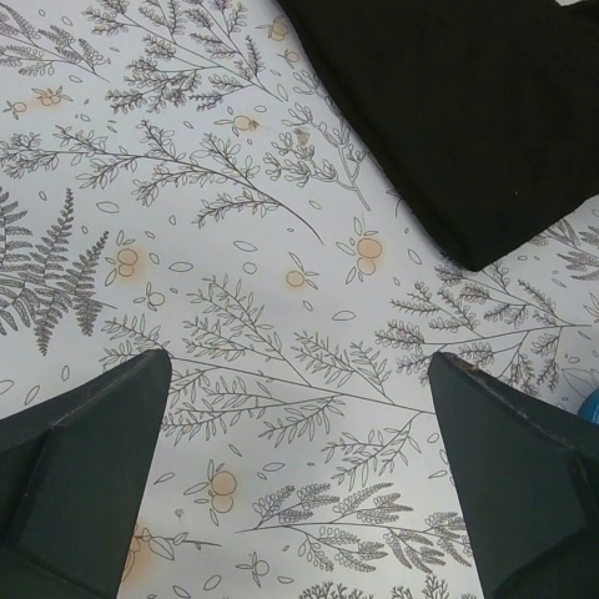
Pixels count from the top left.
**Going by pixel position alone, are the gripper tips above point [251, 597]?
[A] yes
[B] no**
A

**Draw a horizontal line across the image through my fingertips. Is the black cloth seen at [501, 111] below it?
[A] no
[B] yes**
A

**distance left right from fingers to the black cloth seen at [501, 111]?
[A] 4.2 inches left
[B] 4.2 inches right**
B

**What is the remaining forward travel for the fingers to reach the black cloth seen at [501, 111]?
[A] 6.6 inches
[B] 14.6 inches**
A

